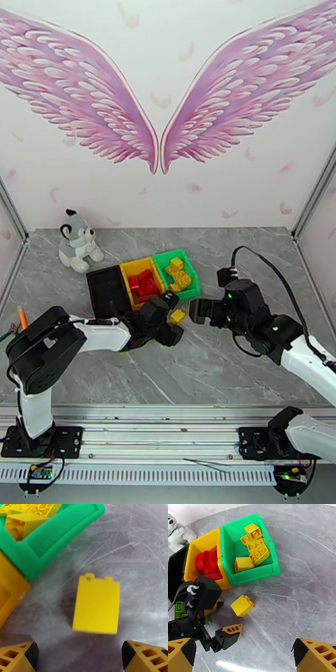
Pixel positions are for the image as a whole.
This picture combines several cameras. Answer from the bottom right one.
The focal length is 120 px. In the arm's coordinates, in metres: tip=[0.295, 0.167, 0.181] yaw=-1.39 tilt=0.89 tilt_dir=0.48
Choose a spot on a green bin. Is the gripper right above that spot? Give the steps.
Green bin: pixel (254, 575)
Spot straight below the gripper: (271, 635)
Gap right in the image ~ -0.024 m
Gap up in the image ~ 0.134 m
Image right, in the arm's axes = (cos(yaw), sin(yaw)) = (cos(-1.39), sin(-1.39)) = (0.180, -0.984)
Image up, in the arm's axes = (-sin(yaw), cos(yaw)) = (0.984, 0.180)
Move = gap right * image right + gap up * image up = -0.024 * (0.180, -0.984) + 0.134 * (0.984, 0.180) = (0.128, 0.048) m
Goal = tip + move = (0.295, 0.167) + (0.128, 0.048) = (0.423, 0.215) m
Distance to move = sqrt(0.128**2 + 0.048**2) = 0.137 m
Lined up (within 0.02 m)? 0.137 >= 0.02, so no
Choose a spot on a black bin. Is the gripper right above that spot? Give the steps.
Black bin: pixel (171, 578)
Spot straight below the gripper: (271, 635)
Gap right in the image ~ -0.325 m
Gap up in the image ~ 0.178 m
Image right, in the arm's axes = (cos(yaw), sin(yaw)) = (cos(-1.39), sin(-1.39)) = (0.180, -0.984)
Image up, in the arm's axes = (-sin(yaw), cos(yaw)) = (0.984, 0.180)
Move = gap right * image right + gap up * image up = -0.325 * (0.180, -0.984) + 0.178 * (0.984, 0.180) = (0.117, 0.352) m
Goal = tip + move = (0.295, 0.167) + (0.117, 0.352) = (0.412, 0.519) m
Distance to move = sqrt(0.117**2 + 0.352**2) = 0.371 m
Lined up (within 0.02 m)? 0.371 >= 0.02, so no
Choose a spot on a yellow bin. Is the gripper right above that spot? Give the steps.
Yellow bin: pixel (191, 556)
Spot straight below the gripper: (271, 635)
Gap right in the image ~ -0.209 m
Gap up in the image ~ 0.223 m
Image right, in the arm's axes = (cos(yaw), sin(yaw)) = (cos(-1.39), sin(-1.39)) = (0.180, -0.984)
Image up, in the arm's axes = (-sin(yaw), cos(yaw)) = (0.984, 0.180)
Move = gap right * image right + gap up * image up = -0.209 * (0.180, -0.984) + 0.223 * (0.984, 0.180) = (0.182, 0.246) m
Goal = tip + move = (0.295, 0.167) + (0.182, 0.246) = (0.477, 0.413) m
Distance to move = sqrt(0.182**2 + 0.246**2) = 0.306 m
Lined up (within 0.02 m)? 0.306 >= 0.02, so no
